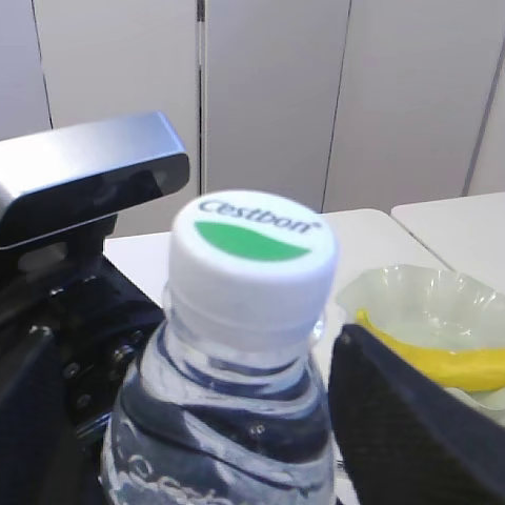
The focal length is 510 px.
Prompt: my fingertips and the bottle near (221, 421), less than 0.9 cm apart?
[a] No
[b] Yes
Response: a

